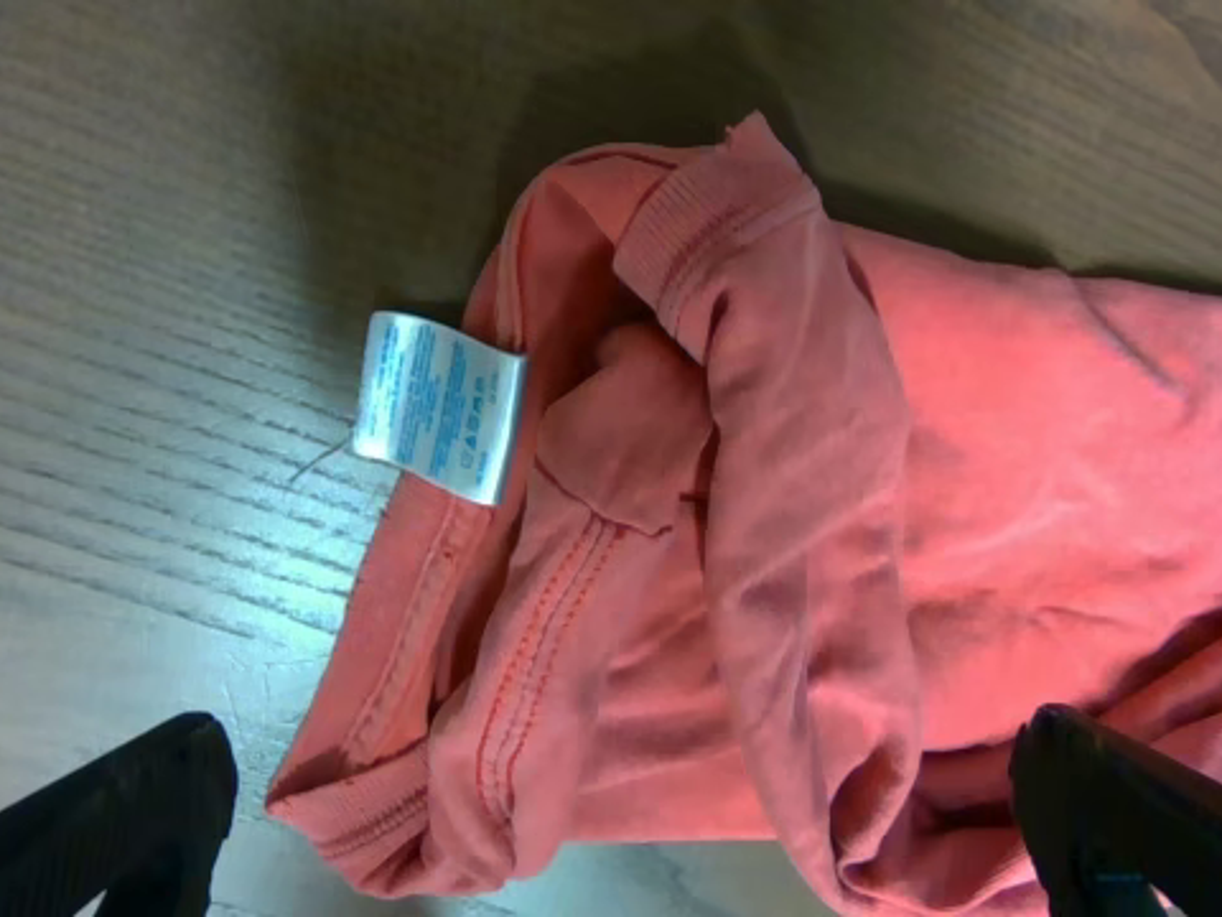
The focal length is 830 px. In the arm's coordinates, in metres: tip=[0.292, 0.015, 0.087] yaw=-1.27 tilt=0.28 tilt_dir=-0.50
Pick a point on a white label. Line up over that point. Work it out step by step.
White label: at (441, 393)
Spot straight below the gripper: (550, 557)
Gap right in the image ≈ -0.019 m
Gap up in the image ≈ 0.027 m
Image right, in the arm's axes = (cos(yaw), sin(yaw)) = (cos(-1.27), sin(-1.27)) = (0.296, -0.955)
Image up, in the arm's axes = (-sin(yaw), cos(yaw)) = (0.955, 0.296)
Move = gap right × image right + gap up × image up = -0.019 × (0.296, -0.955) + 0.027 × (0.955, 0.296) = (0.020, 0.026) m
Target = tip + move = (0.292, 0.015) + (0.020, 0.026) = (0.312, 0.041) m
Length of the move = √(0.020² + 0.026²) = 0.033 m
Already lined up (within 0.02 m)? 0.033 ≥ 0.02, so no
